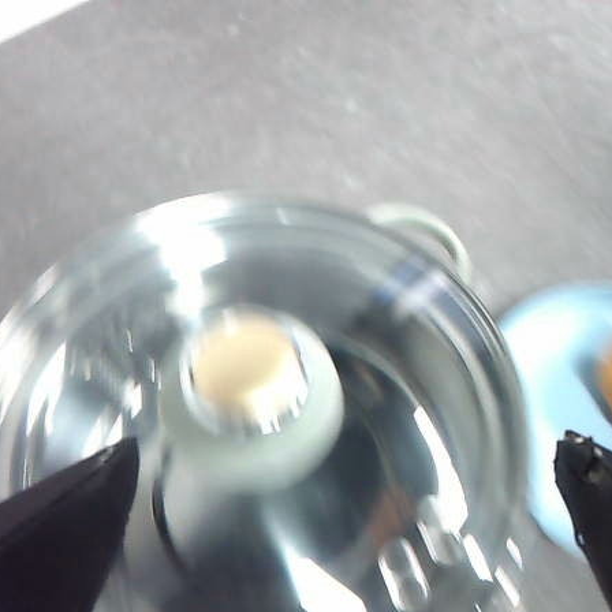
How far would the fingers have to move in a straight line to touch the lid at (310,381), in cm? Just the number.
11.4
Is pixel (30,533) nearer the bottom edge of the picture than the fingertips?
yes
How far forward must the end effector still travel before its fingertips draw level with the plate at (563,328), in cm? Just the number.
30.8
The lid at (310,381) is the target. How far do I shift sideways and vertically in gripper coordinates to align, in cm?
1.6 left, then 3.4 down
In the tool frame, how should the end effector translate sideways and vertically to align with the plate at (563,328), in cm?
15.5 right, then 8.6 down
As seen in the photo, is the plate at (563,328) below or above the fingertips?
above
